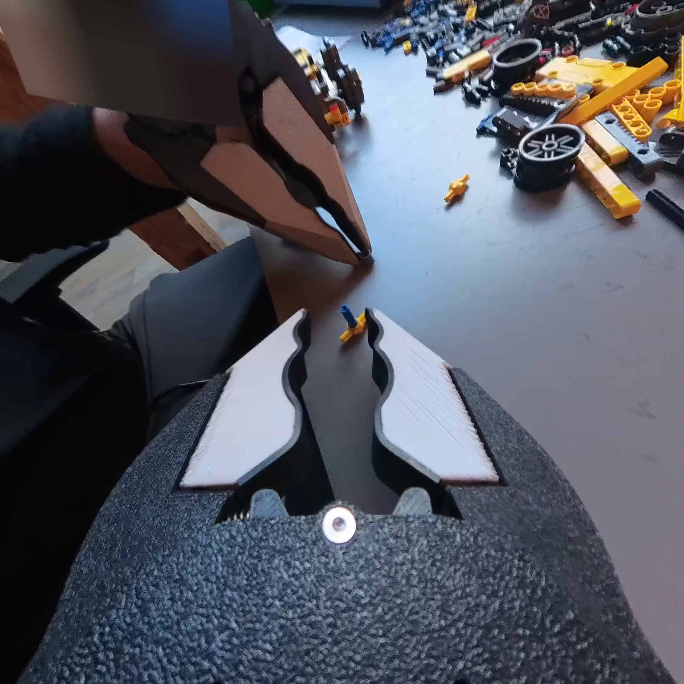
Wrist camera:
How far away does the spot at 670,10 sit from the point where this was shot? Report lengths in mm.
185 mm

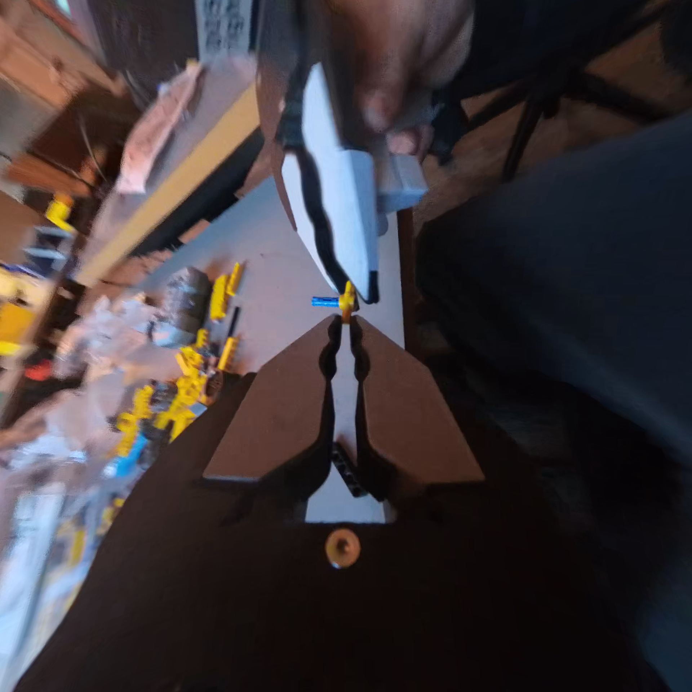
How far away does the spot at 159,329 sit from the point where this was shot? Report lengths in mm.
360 mm

